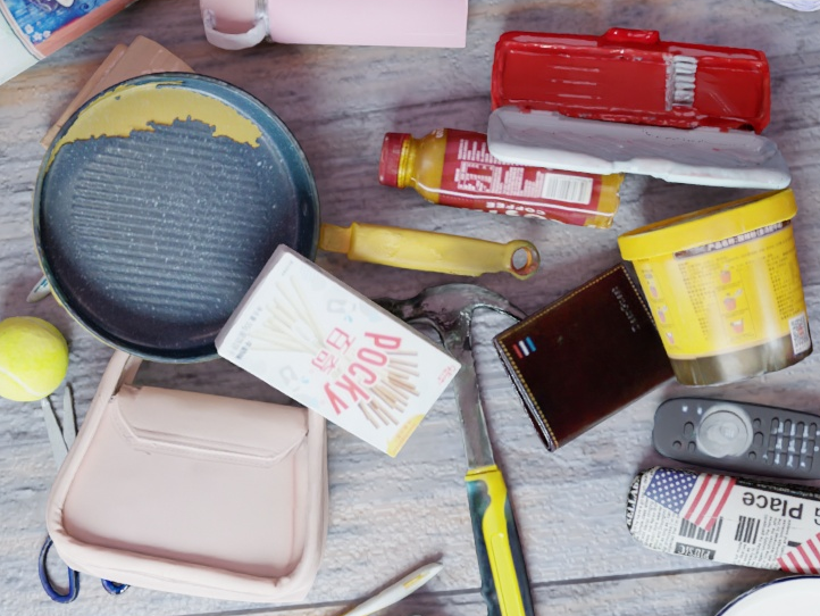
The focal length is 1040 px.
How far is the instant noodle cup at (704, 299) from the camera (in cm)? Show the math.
Opposite edges: (620, 255), (796, 206)
True size ≈ 12.8 cm
Apparent size = √((796 − 620)² + (255 − 206)²) = 183 px
Depth = focal length × true size / apparent size = 1040 × 12.8 / 183 = 72.7 cm
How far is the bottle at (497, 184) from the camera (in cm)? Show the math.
Opposite edges: (380, 155), (619, 191)
True size ≈ 17.8 cm
Apparent size = √((619 − 380)² + (191 − 155)²) = 242 px
Depth = focal length × true size / apparent size = 1040 × 17.8 / 242 = 76.5 cm
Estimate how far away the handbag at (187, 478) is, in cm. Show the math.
Opposite edges: (64, 458), (326, 538)
True size ≈ 20.1 cm
Apparent size = √((326 − 64)² + (538 − 458)²) = 274 px
Depth = focal length × true size / apparent size = 1040 × 20.1 / 274 = 76.3 cm
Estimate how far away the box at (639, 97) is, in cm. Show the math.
Opposite edges: (490, 86), (771, 118)
True size ≈ 20.0 cm
Apparent size = √((771 − 490)² + (118 − 86)²) = 283 px
Depth = focal length × true size / apparent size = 1040 × 20.0 / 283 = 73.5 cm
